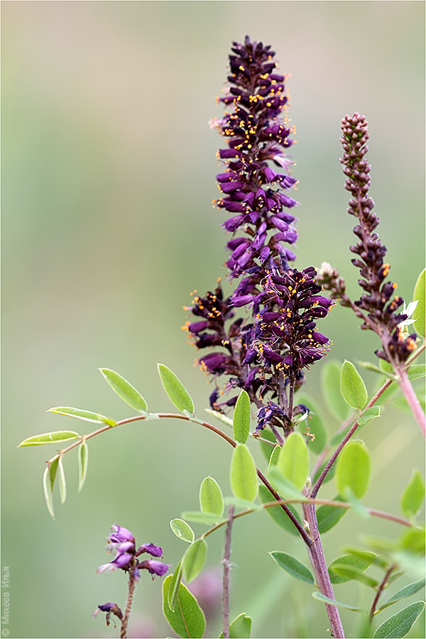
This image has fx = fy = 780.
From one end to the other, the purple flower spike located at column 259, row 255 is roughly 0.102 m.
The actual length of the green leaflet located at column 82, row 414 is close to 0.016 m.
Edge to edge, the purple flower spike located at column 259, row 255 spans 0.022 m.
